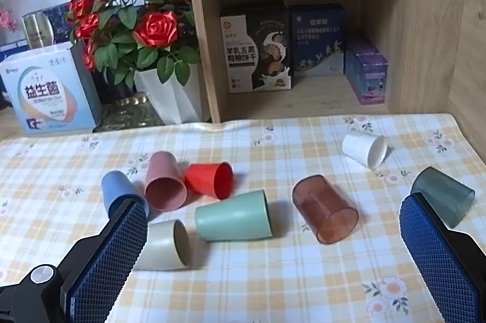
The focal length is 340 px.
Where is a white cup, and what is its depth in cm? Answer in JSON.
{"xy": [365, 148], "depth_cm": 58.9}
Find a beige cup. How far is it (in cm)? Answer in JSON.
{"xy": [167, 250], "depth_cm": 41.1}
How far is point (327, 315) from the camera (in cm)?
37.4
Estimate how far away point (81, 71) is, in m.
0.788
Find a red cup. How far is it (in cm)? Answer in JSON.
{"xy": [213, 180], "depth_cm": 53.5}
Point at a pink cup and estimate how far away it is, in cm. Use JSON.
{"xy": [158, 183], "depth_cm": 56.7}
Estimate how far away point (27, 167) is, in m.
0.664
